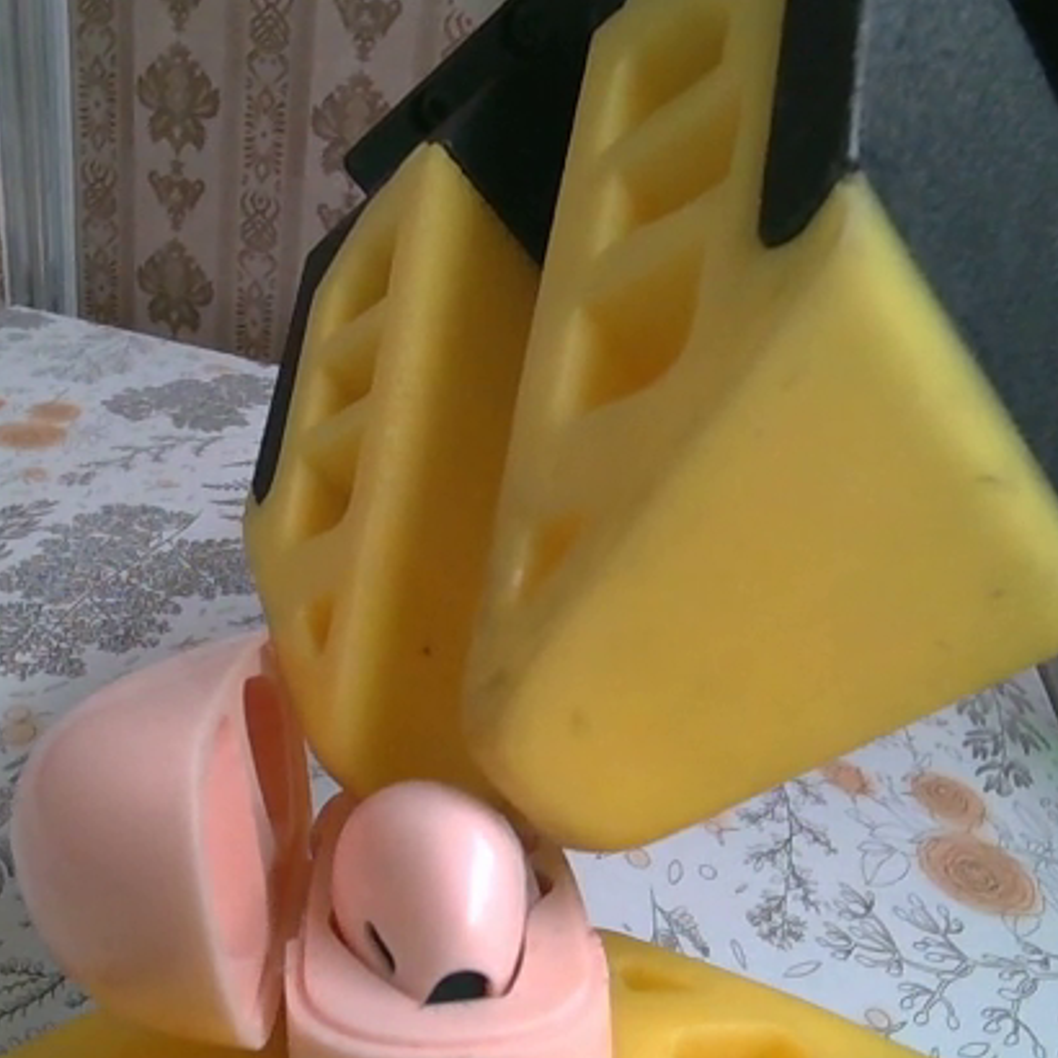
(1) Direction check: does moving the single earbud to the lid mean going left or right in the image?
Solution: left
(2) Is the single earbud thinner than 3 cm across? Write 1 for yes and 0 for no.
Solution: 1
